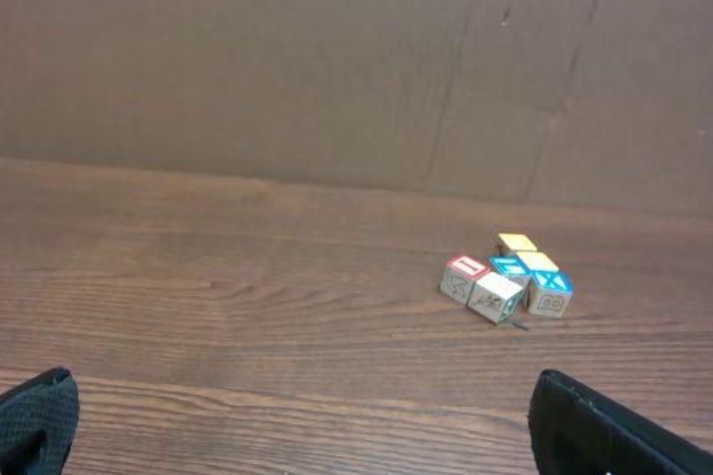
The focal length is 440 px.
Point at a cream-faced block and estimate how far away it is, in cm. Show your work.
Position in the image: (514, 242)
Opposite edges: (497, 244), (534, 244)
Size in the image = 534 − 497 = 37 px
Real size ≈ 3.8 cm
Distance from the camera = focal length × real size ÷ size in the image = 440 × 3.8 ÷ 37 = 45.2 cm
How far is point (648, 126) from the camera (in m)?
0.56
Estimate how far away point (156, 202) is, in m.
0.54
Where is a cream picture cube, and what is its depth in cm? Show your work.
Position in the image: (497, 294)
Opposite edges: (484, 315), (505, 278)
Size in the image = √((505 − 484)² + (315 − 278)²) = 43 px
Real size ≈ 3.8 cm
Distance from the camera = focal length × real size ÷ size in the image = 440 × 3.8 ÷ 43 = 38.9 cm
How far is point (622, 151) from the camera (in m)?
0.58
